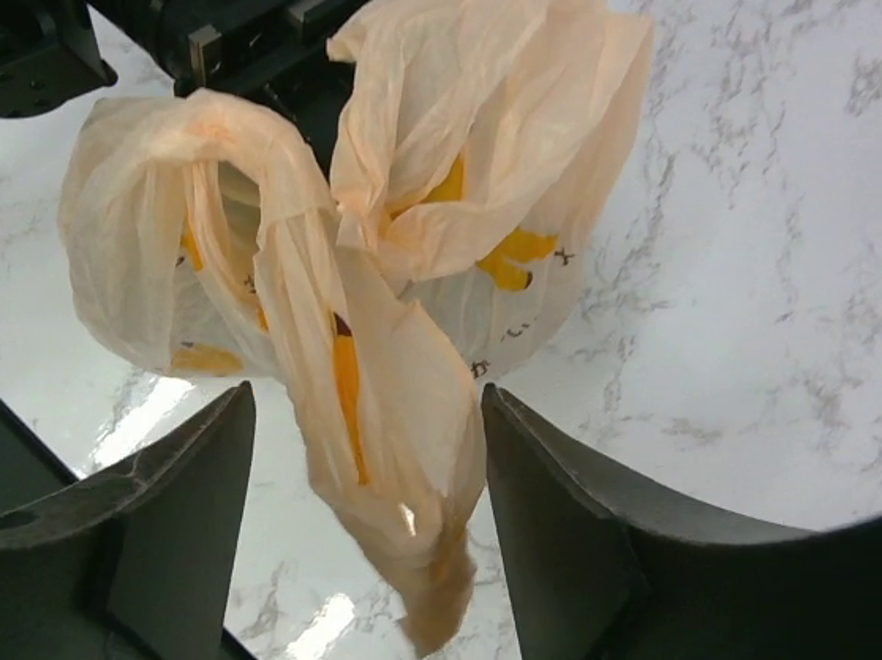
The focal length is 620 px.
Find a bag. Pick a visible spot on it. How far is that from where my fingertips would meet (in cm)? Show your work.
Where the fingertips would meet: at (365, 401), depth: about 14.9 cm
Bag: at (388, 286), depth: about 16.1 cm
Ahead = object depth - fingertip depth = 16.1 - 14.9 = 1.2 cm
Right of the fingertips: about 0.6 cm
Down from the fingertips: about -2.8 cm
Total distance = sqrt(ahead^2 + right^2 + down^2) = sqrt(1.2^2 + 0.6^2 + (-2.8)^2) = 3.1 cm
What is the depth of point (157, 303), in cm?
25.5
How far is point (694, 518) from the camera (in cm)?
7.3
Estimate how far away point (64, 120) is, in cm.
44.6
